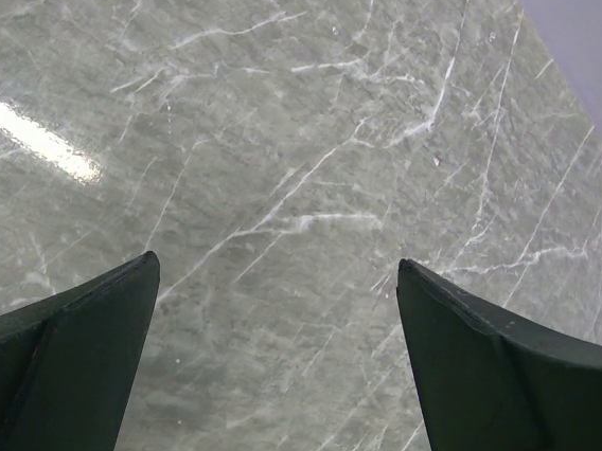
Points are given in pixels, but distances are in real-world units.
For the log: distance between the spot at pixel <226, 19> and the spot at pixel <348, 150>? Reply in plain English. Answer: It's about 153 millimeters.
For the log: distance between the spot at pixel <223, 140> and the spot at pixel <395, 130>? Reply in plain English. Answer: It's about 189 millimeters.
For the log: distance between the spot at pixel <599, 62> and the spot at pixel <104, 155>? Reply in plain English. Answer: It's about 656 millimeters.
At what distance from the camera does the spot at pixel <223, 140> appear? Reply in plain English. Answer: The depth is 318 millimeters.
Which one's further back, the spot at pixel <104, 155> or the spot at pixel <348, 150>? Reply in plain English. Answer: My answer is the spot at pixel <348, 150>.
